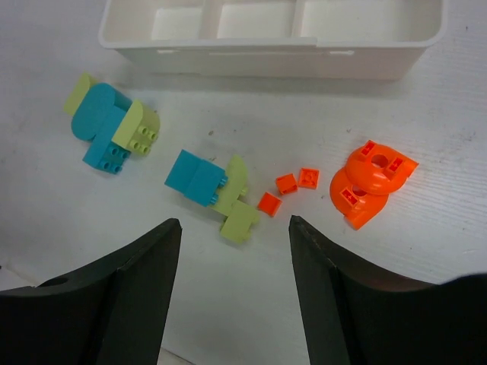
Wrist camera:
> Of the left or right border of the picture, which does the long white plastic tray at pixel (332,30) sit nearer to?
right
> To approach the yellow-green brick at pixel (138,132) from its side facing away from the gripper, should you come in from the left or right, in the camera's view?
left
